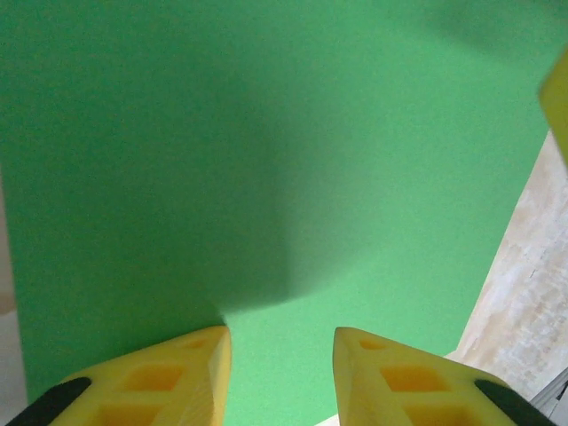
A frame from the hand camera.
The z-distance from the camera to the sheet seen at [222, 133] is 3in.
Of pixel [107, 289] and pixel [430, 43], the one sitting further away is pixel [430, 43].
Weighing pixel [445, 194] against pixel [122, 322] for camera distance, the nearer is pixel [122, 322].
